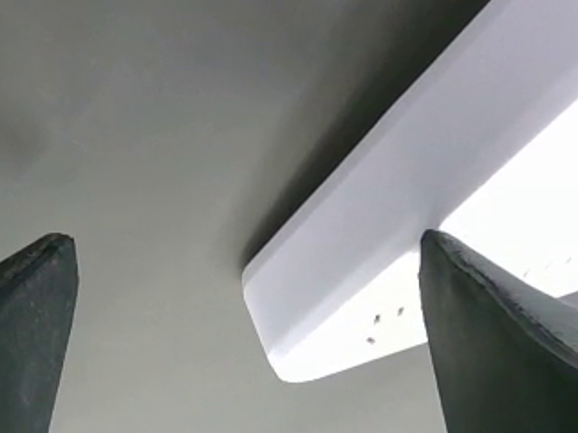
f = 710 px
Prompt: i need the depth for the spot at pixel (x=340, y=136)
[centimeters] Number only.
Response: 18.2

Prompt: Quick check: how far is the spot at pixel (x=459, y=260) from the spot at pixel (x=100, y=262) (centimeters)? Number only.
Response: 9.9

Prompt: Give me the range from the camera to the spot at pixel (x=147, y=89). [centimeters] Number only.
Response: 15.3

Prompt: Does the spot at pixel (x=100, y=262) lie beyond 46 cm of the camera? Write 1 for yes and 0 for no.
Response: 0

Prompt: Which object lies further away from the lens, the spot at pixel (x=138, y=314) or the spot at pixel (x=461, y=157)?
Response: spot at pixel (x=138, y=314)

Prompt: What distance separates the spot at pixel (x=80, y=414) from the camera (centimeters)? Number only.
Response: 23.1

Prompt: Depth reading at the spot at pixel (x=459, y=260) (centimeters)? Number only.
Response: 12.6

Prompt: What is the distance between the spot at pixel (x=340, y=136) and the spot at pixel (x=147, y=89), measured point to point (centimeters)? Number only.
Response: 5.4

